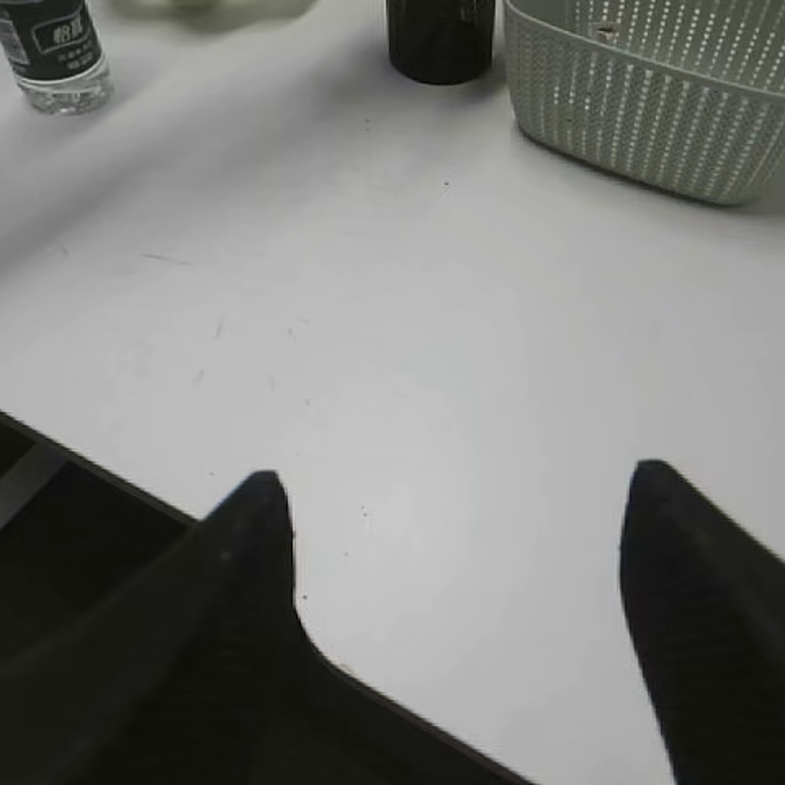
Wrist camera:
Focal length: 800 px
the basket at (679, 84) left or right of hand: right
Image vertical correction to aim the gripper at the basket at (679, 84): up
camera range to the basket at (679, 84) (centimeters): 44.7
